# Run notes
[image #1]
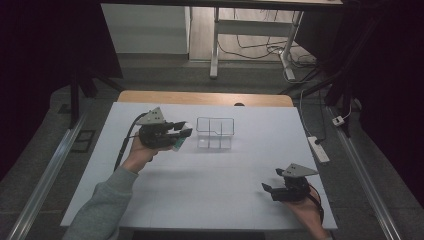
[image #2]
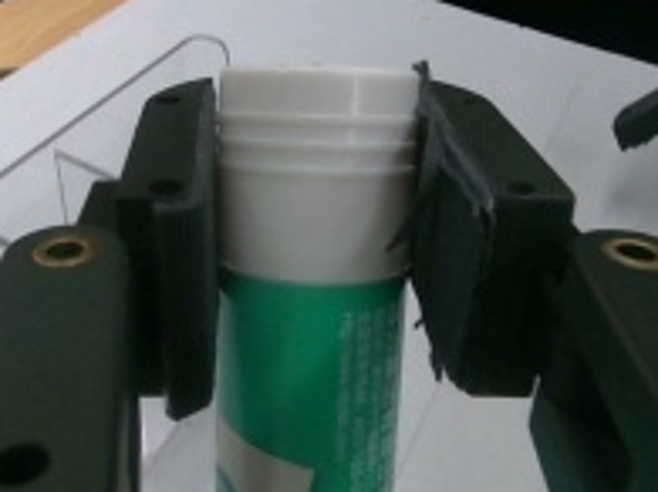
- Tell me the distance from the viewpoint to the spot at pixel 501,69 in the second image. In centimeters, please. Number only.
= 50.2
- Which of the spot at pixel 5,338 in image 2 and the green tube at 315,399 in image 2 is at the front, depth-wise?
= spot at pixel 5,338 in image 2
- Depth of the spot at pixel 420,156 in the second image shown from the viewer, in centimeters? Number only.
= 10.1
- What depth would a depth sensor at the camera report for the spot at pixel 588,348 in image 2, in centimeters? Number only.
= 7.4
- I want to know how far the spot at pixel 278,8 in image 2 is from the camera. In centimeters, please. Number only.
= 52.5
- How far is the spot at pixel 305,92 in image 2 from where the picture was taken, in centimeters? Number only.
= 9.5
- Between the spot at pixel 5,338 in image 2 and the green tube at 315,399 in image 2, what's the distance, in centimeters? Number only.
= 4.8
